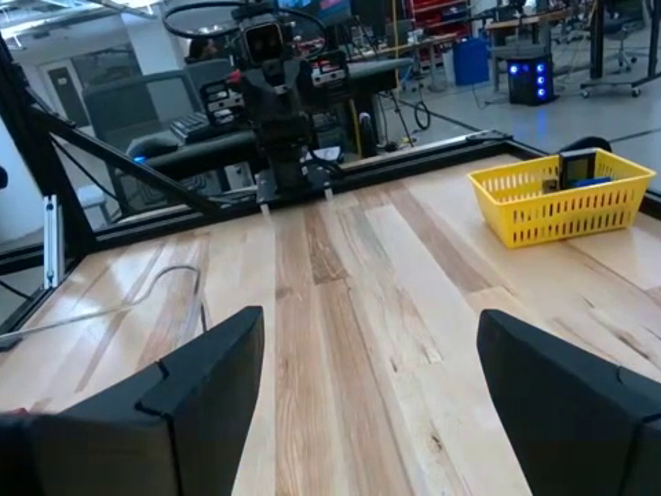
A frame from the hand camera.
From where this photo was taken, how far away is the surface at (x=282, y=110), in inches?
20.2 in
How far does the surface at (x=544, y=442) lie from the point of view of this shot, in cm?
7.9 cm
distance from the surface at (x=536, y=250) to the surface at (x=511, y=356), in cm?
40.6 cm
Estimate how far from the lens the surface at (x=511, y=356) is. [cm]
8.9 cm
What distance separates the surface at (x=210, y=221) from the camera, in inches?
29.5 in
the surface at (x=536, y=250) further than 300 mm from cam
yes
